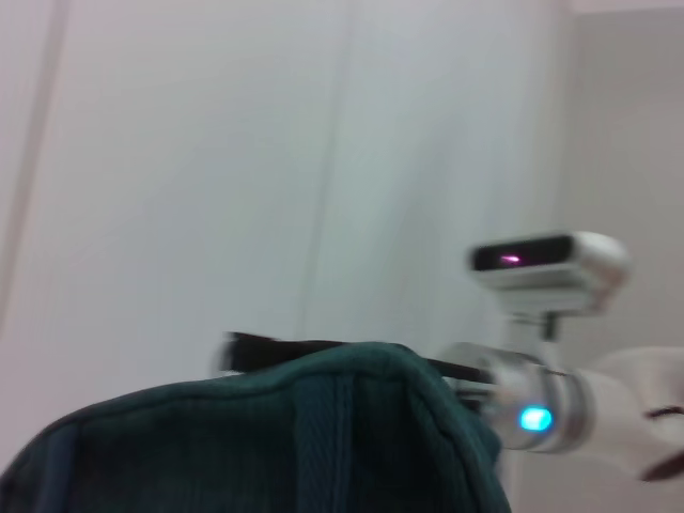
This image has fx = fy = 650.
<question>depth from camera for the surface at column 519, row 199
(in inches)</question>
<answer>41.0 inches.</answer>
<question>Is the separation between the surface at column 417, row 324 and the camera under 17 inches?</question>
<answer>No.</answer>
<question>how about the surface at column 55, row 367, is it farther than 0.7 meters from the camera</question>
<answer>No.</answer>
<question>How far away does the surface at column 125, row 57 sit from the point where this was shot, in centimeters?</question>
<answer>45.4 centimeters.</answer>
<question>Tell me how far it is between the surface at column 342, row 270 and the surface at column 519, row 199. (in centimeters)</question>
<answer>47.8 centimeters.</answer>
